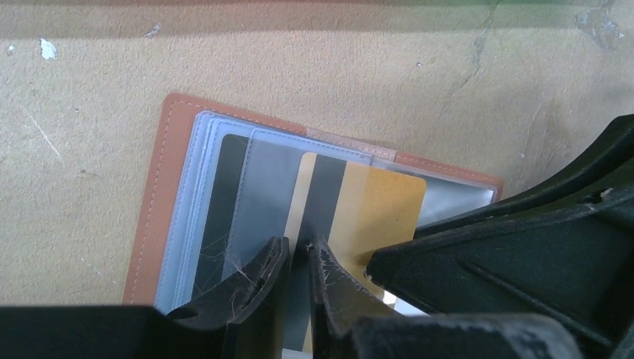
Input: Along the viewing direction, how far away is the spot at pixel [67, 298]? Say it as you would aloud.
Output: fourteen centimetres
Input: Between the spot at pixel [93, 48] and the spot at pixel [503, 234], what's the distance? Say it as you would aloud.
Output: sixteen centimetres
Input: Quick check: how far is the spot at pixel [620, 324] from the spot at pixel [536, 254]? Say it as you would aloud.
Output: three centimetres
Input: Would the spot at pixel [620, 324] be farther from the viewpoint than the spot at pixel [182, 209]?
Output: no
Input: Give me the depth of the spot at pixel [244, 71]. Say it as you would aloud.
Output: fifteen centimetres
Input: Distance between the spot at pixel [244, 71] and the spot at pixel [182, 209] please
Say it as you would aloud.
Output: six centimetres
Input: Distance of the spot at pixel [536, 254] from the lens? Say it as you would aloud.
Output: twelve centimetres
